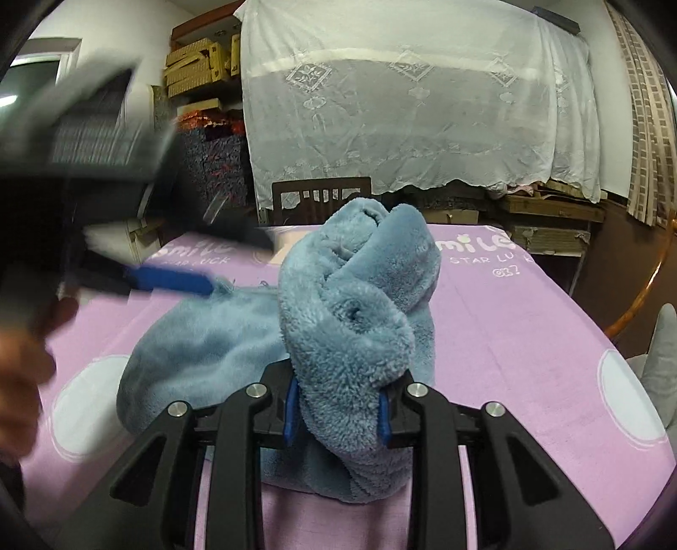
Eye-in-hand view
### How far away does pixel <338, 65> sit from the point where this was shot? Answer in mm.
800 millimetres from the camera.

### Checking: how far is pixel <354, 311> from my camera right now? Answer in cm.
Close to 9.0 centimetres.

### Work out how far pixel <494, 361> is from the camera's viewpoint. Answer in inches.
About 8.6 inches from the camera.

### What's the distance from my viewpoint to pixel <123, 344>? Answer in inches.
That's 9.9 inches.

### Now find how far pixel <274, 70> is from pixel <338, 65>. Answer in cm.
approx 27.1 centimetres

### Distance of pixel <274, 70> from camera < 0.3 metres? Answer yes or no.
No.

